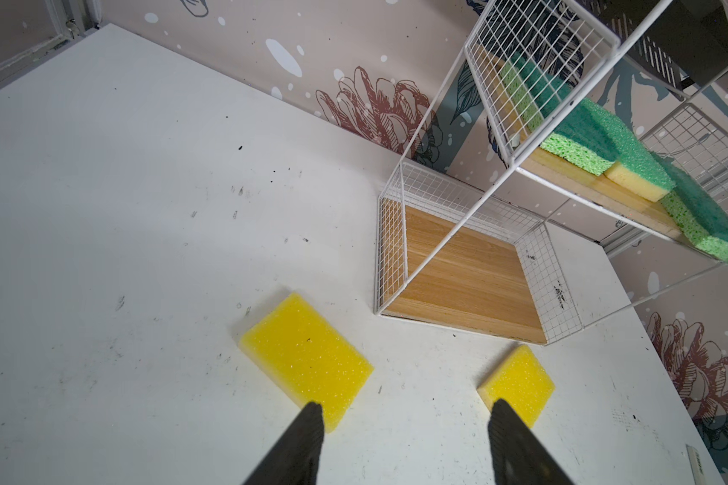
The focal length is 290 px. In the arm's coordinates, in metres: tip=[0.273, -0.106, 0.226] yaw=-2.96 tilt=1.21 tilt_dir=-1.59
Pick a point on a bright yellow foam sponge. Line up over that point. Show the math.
Bright yellow foam sponge: at (311, 362)
Where the gripper would land: (281, 470)
Offset right in the image ≈ 0.003 m
Offset up in the image ≈ 0.078 m
Image right, in the arm's axes = (cos(yaw), sin(yaw)) = (cos(-2.96), sin(-2.96)) = (-0.984, -0.181)
Image up, in the arm's axes = (-sin(yaw), cos(yaw)) = (0.181, -0.984)
Move = offset right · image right + offset up · image up = 0.003 · (-0.984, -0.181) + 0.078 · (0.181, -0.984) = (0.011, -0.077) m
Target = tip + move = (0.273, -0.106) + (0.011, -0.077) = (0.284, -0.183) m
Length of the move = √(0.011² + (-0.077)²) = 0.078 m
Already lined up (within 0.02 m)? 0.078 ≥ 0.02, so no
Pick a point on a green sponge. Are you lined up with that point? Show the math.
Green sponge: at (700, 217)
Where the gripper would land: (281, 470)
Offset right in the image ≈ 0.282 m
Offset up in the image ≈ 0.165 m
Image right, in the arm's axes = (cos(yaw), sin(yaw)) = (cos(-2.96), sin(-2.96)) = (-0.984, -0.181)
Image up, in the arm's axes = (-sin(yaw), cos(yaw)) = (0.181, -0.984)
Move = offset right · image right + offset up · image up = 0.282 · (-0.984, -0.181) + 0.165 · (0.181, -0.984) = (-0.248, -0.213) m
Target = tip + move = (0.273, -0.106) + (-0.248, -0.213) = (0.025, -0.319) m
Length of the move = √((-0.248)² + (-0.213)²) = 0.327 m
Lined up (within 0.02 m)? 0.327 ≥ 0.02, so no
